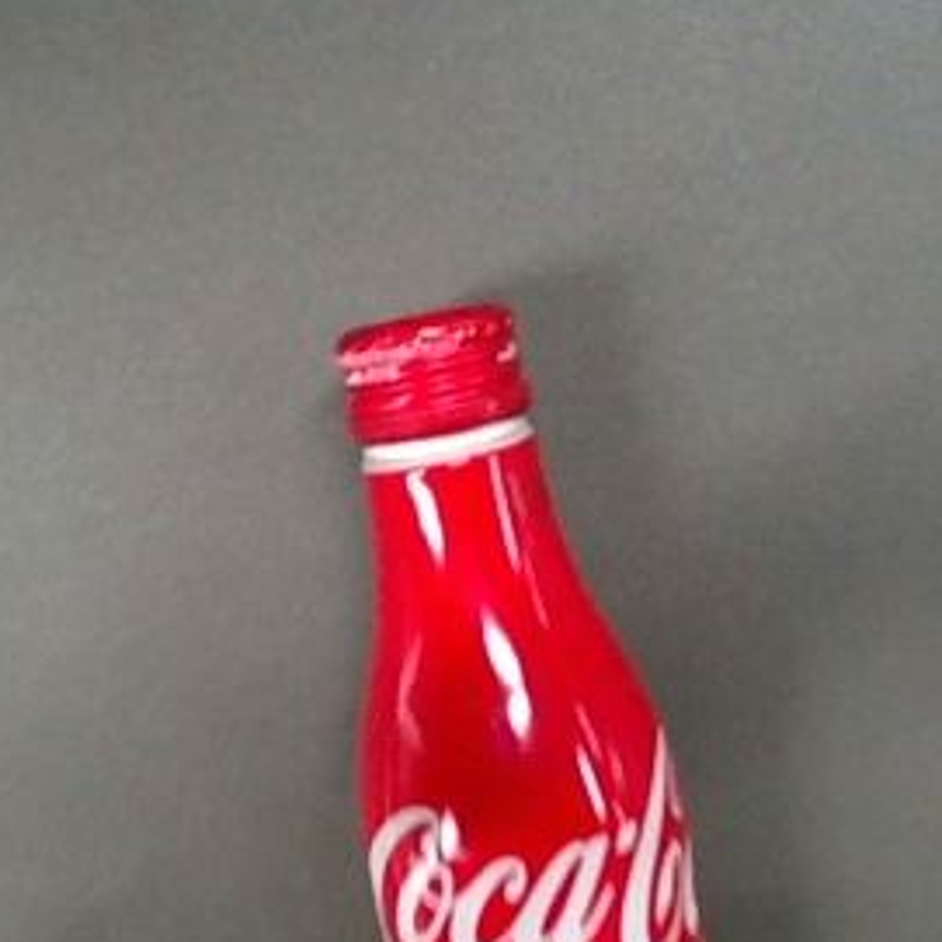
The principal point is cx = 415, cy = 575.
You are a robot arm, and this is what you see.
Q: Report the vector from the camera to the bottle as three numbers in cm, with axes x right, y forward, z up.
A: (1.5, 19.1, -3.0)
